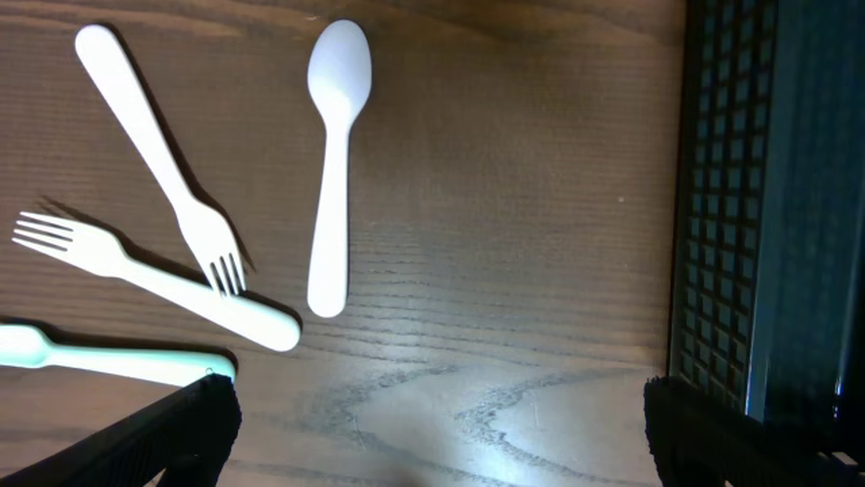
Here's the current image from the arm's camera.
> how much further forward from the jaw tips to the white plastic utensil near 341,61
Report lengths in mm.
Approximately 176 millimeters.
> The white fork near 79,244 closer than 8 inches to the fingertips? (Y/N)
N.
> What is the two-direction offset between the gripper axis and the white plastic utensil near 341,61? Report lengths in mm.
It's 49 millimeters to the left and 57 millimeters up in the gripper's frame.
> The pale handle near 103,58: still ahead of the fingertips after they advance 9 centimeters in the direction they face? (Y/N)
Y.
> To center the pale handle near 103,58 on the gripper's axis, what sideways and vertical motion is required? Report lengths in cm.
The sideways and vertical offset from the gripper's axis to the pale handle near 103,58 is 17.5 centimeters to the left and 5.9 centimeters up.
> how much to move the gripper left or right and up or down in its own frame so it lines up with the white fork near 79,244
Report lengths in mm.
To center the white fork near 79,244 on the tool axis, the gripper moves 201 millimeters to the left and 36 millimeters down.
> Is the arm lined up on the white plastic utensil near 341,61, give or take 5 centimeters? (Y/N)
N.
